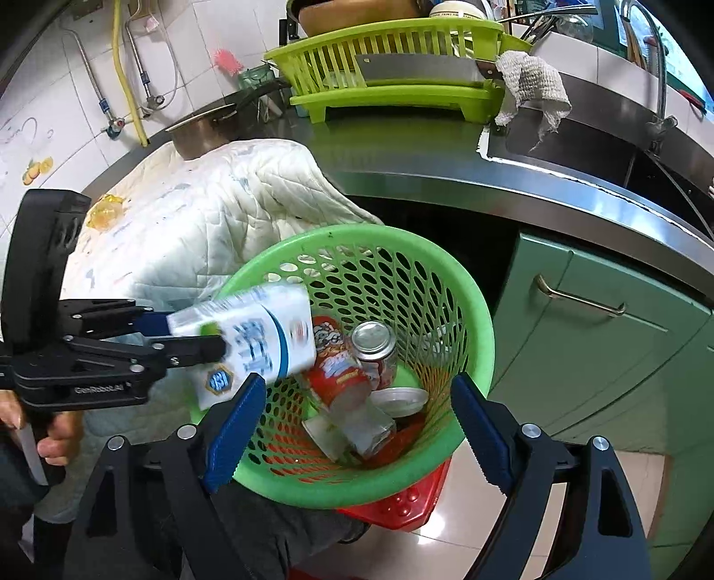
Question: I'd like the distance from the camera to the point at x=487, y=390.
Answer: I'd say 16.1 cm.

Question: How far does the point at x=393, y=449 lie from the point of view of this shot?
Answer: 30.1 cm.

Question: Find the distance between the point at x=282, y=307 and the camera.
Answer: I'd estimate 20.4 cm.

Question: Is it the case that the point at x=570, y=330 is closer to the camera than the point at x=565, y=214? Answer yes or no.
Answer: no

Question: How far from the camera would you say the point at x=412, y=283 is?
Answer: Somewhere near 29.4 cm.

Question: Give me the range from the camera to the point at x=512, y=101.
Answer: I'd estimate 22.5 cm.

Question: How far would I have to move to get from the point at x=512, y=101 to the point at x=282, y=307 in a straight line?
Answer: I'd say 35.2 cm.

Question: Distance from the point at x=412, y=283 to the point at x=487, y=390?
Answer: It's about 15.7 cm.

